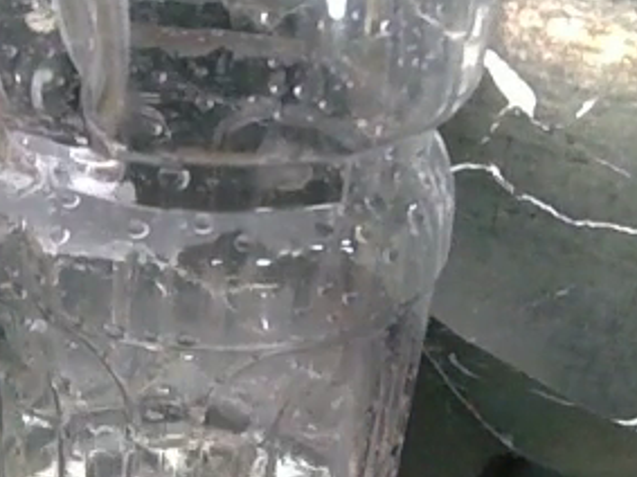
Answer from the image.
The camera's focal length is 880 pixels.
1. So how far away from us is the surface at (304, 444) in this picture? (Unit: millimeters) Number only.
100
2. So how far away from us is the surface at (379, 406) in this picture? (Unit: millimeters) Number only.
102
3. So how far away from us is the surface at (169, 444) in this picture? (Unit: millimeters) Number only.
96
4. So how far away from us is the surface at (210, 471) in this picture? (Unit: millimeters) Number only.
98
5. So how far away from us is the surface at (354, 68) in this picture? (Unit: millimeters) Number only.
89
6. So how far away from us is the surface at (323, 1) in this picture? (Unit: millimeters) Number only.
85
